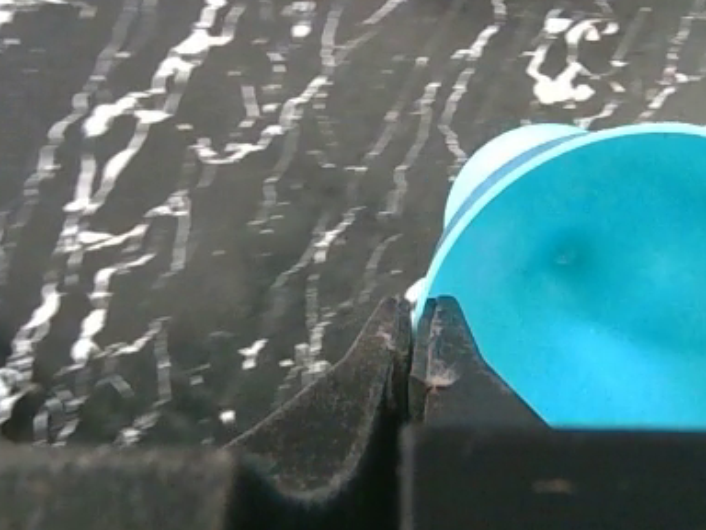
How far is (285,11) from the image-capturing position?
0.408 m

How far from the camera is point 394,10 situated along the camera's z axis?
38.2cm

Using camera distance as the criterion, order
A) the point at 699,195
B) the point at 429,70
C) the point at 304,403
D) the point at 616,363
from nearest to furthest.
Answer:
1. the point at 304,403
2. the point at 699,195
3. the point at 616,363
4. the point at 429,70

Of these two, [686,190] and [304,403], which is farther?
[686,190]

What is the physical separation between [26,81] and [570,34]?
1.040 ft

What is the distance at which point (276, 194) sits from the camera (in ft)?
1.336

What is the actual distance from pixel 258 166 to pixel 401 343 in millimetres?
306

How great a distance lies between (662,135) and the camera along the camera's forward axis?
6.31 inches

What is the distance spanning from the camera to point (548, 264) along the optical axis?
0.705 ft

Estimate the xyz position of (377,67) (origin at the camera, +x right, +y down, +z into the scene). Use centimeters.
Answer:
(1.3, -9.6, 38.5)

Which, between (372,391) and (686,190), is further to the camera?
(686,190)

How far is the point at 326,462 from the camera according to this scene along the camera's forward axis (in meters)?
0.075

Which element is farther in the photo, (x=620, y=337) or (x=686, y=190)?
(x=620, y=337)

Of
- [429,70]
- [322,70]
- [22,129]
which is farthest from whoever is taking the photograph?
[22,129]

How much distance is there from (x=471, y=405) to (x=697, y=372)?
12.4cm

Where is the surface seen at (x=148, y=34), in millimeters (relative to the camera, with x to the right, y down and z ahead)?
(-110, -126, 446)

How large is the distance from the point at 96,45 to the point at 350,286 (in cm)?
20.8

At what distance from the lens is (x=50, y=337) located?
0.468 meters

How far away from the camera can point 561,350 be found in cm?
20.6

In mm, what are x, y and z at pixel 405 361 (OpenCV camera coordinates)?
(7, 13, 110)

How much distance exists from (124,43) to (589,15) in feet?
0.842

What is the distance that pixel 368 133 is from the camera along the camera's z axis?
386mm
